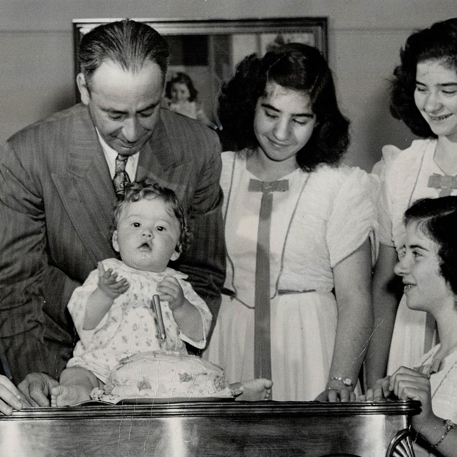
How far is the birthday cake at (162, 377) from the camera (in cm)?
238.5
